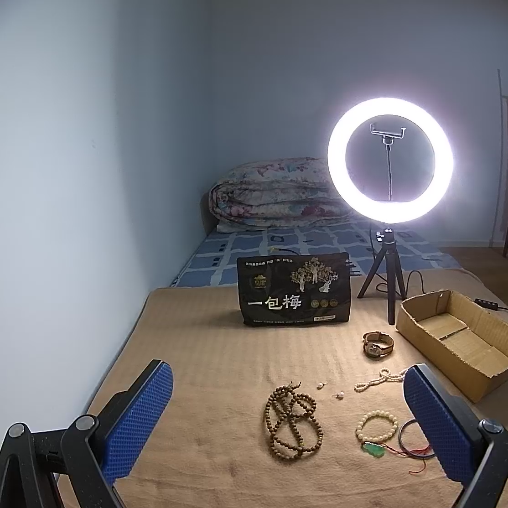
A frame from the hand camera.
Query: Sweeping your eyes across from the right edge, would the watch be seen after or before the midpoint?
Result: before
Query: To drag the green pendant away from the centre of the photo, which way should it be pulled, left or right?
Result: right
Query: If you rotated this photo by 180 degrees, would the watch be the higher of the two, compared with the green pendant?
Result: no
